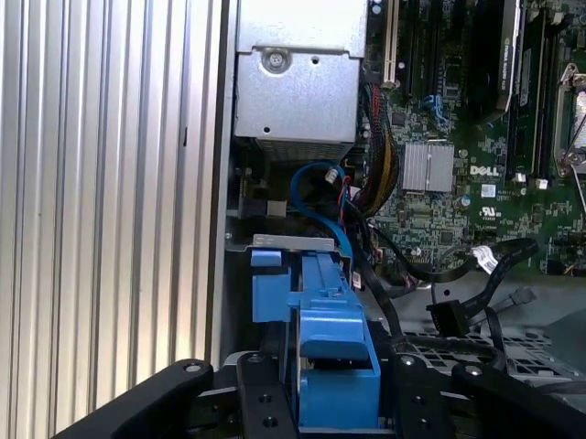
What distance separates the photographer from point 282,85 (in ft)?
0.604

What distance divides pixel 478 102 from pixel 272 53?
0.188 m

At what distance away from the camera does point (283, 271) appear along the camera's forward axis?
0.198 meters

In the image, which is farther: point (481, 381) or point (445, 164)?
point (445, 164)

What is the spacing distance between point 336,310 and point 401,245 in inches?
9.17

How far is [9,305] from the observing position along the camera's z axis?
14.25 inches

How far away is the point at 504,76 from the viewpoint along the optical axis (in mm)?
256

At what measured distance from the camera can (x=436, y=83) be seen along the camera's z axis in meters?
0.322

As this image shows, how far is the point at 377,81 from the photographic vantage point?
1.052 ft

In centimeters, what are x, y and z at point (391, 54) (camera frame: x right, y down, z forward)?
(8.5, -14.7, 31.2)

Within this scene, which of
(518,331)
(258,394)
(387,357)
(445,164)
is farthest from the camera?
(518,331)

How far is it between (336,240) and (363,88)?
11.0 cm

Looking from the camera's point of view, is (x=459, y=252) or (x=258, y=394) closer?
(x=258, y=394)

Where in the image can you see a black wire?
[448, 318]

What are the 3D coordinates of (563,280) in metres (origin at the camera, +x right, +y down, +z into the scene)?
(0.257, 0.054, 0.341)

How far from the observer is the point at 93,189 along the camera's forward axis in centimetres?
35.7

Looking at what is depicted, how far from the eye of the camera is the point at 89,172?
0.356m

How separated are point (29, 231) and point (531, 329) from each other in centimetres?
50.4
